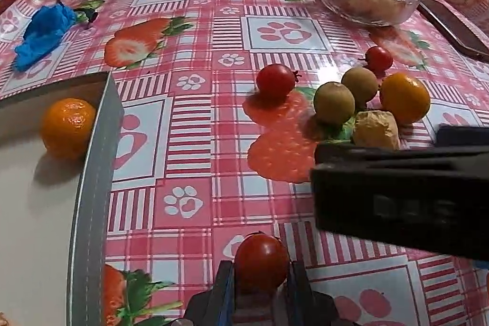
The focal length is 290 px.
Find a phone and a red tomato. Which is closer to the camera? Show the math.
Phone: at (461, 37), depth ≈ 26.5 cm
Red tomato: at (260, 262), depth ≈ 10.6 cm
Depths: 10.6 < 26.5
Closer to the camera: red tomato
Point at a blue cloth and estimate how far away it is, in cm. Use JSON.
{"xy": [49, 24], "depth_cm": 21.5}
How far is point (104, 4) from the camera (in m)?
0.268
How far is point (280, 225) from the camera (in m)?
0.140
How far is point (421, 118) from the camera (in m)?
0.185
